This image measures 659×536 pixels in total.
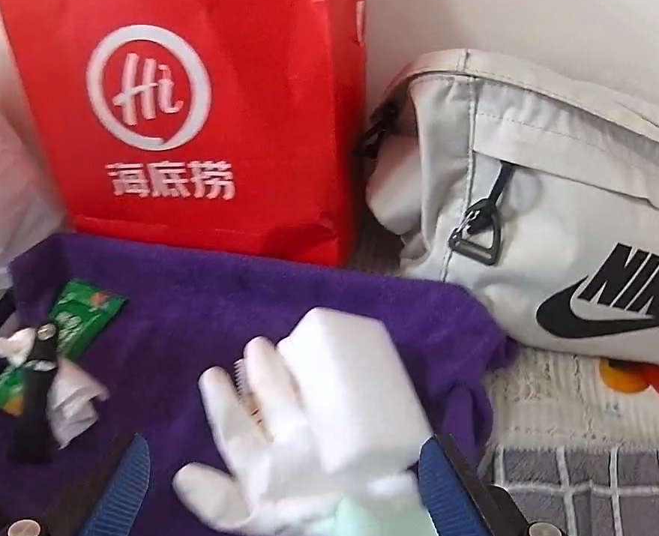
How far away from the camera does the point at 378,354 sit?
0.23m

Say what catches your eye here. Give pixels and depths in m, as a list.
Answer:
- black strap (36,402): 0.233 m
- purple towel (201,304): 0.317 m
- grey Nike bag (598,229): 0.238 m
- crumpled white tissue (73,394): 0.237 m
- white glove (276,454): 0.218 m
- green packet (73,319): 0.301 m

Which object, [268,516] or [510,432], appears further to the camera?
[510,432]

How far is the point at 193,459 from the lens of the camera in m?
0.23

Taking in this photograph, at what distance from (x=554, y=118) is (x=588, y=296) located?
4.24 inches

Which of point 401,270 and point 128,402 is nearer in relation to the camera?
point 128,402

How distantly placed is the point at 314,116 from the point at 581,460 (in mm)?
253

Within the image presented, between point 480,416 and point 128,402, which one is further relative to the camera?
point 128,402

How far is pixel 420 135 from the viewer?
266mm

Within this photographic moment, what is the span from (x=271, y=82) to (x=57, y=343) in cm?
20.6

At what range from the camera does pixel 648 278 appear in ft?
0.78

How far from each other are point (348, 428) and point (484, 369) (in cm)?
9.0

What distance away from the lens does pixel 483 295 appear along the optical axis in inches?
11.00

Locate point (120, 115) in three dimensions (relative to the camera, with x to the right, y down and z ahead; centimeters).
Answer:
(-13.2, -10.3, 26.6)

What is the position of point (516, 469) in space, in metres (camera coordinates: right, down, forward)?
(0.107, 0.108, 0.225)

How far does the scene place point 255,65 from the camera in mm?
236

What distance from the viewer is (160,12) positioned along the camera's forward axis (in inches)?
8.64

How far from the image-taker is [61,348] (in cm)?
27.7
